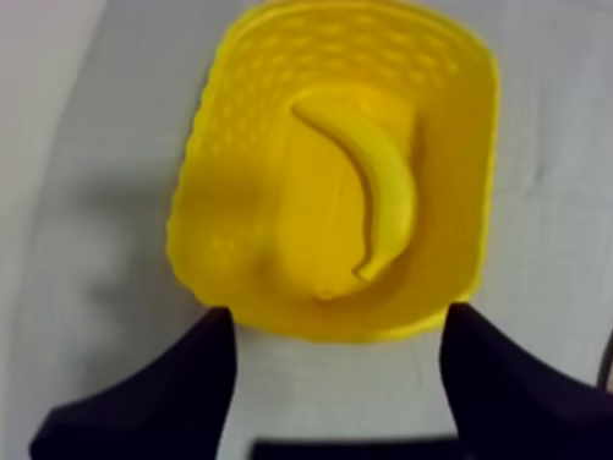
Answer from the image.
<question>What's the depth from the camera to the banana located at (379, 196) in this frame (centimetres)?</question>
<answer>Estimated at 39.2 centimetres.</answer>
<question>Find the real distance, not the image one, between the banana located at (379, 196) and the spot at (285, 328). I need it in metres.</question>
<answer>About 0.145 metres.</answer>
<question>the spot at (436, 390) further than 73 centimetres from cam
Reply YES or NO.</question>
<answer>NO.</answer>
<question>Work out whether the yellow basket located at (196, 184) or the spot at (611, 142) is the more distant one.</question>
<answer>The spot at (611, 142) is the more distant one.</answer>
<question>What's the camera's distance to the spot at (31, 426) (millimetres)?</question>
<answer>Somewhere near 394 millimetres.</answer>
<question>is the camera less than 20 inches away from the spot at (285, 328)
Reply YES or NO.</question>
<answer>YES.</answer>
